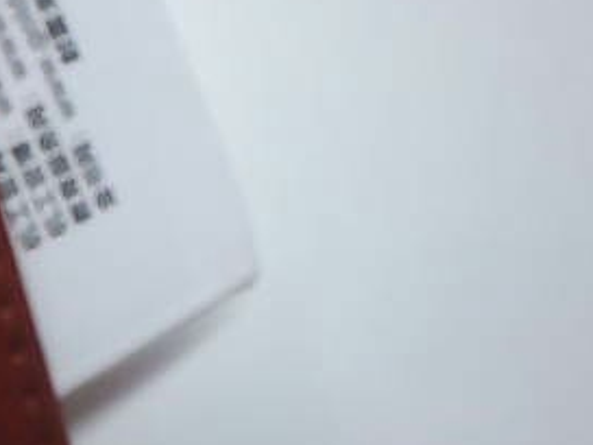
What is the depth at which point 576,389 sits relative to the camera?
18.3 centimetres

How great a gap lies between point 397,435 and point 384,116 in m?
0.050

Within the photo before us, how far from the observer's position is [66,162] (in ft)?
0.344

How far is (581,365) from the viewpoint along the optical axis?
0.184 m

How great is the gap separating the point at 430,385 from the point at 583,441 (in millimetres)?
36

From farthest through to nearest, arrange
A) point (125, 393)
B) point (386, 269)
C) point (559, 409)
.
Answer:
1. point (559, 409)
2. point (386, 269)
3. point (125, 393)

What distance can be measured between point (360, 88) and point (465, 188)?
2.6 centimetres

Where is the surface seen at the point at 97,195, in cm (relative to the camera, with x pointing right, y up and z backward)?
(-2.2, 0.3, -10.7)

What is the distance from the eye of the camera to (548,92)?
7.07 inches

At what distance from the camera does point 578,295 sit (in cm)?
18.4

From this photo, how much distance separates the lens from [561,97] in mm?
181

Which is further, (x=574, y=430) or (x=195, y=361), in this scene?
(x=574, y=430)

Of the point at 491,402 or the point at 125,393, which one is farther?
the point at 491,402

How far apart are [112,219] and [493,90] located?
0.284 ft

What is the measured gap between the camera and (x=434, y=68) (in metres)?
0.165

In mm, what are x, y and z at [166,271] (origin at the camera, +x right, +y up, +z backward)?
(-15, -6, -112)

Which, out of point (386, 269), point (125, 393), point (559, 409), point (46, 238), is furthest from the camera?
point (559, 409)

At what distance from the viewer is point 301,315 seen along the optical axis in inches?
5.93

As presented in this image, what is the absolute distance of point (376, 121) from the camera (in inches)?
6.25

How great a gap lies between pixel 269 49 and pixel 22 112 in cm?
5.4

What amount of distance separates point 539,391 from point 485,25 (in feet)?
0.207

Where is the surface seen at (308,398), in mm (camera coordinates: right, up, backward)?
(2, -26, -152)

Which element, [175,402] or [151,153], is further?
[175,402]
